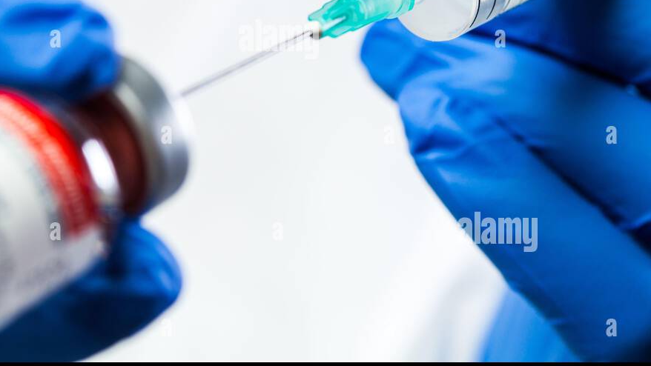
Operator: How far back from the lens is the red label stripe on vial? [inches]
Robot: 6.9 inches.
